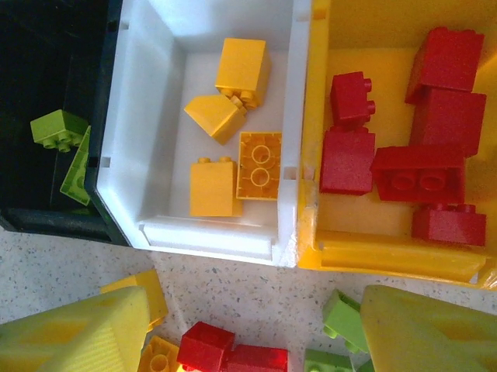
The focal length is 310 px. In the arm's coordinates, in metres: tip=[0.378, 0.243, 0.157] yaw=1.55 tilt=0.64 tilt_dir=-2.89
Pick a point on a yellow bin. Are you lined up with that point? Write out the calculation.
Yellow bin: at (388, 260)
Spot straight below the gripper: (286, 267)
Offset right in the image ≈ 0.062 m
Offset up in the image ≈ 0.005 m
Image right, in the arm's axes = (cos(yaw), sin(yaw)) = (cos(1.55), sin(1.55)) = (0.021, 1.000)
Image up, in the arm's axes = (-sin(yaw), cos(yaw)) = (-1.000, 0.021)
Move = offset right * image right + offset up * image up = 0.062 * (0.021, 1.000) + 0.005 * (-1.000, 0.021) = (-0.004, 0.062) m
Goal = tip + move = (0.378, 0.243) + (-0.004, 0.062) = (0.374, 0.305) m
Length of the move = sqrt((-0.004)^2 + 0.062^2) = 0.062 m
Lined up (within 0.02 m)? 0.062 >= 0.02, so no
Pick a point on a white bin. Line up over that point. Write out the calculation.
White bin: at (210, 236)
Spot straight below the gripper: (286, 267)
Offset right in the image ≈ -0.049 m
Offset up in the image ≈ 0.020 m
Image right, in the arm's axes = (cos(yaw), sin(yaw)) = (cos(1.55), sin(1.55)) = (0.021, 1.000)
Image up, in the arm's axes = (-sin(yaw), cos(yaw)) = (-1.000, 0.021)
Move = offset right * image right + offset up * image up = -0.049 * (0.021, 1.000) + 0.020 * (-1.000, 0.021) = (-0.021, -0.049) m
Goal = tip + move = (0.378, 0.243) + (-0.021, -0.049) = (0.357, 0.194) m
Length of the move = sqrt((-0.021)^2 + (-0.049)^2) = 0.053 m
Lined up before the move (within 0.02 m)? 0.053 >= 0.02, so no
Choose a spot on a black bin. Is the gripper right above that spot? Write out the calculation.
Black bin: at (46, 221)
Spot straight below the gripper: (286, 267)
Offset right in the image ≈ -0.185 m
Offset up in the image ≈ 0.032 m
Image right, in the arm's axes = (cos(yaw), sin(yaw)) = (cos(1.55), sin(1.55)) = (0.021, 1.000)
Image up, in the arm's axes = (-sin(yaw), cos(yaw)) = (-1.000, 0.021)
Move = offset right * image right + offset up * image up = -0.185 * (0.021, 1.000) + 0.032 * (-1.000, 0.021) = (-0.036, -0.184) m
Goal = tip + move = (0.378, 0.243) + (-0.036, -0.184) = (0.342, 0.059) m
Length of the move = sqrt((-0.036)^2 + (-0.184)^2) = 0.187 m
Lined up (within 0.02 m)? 0.187 >= 0.02, so no
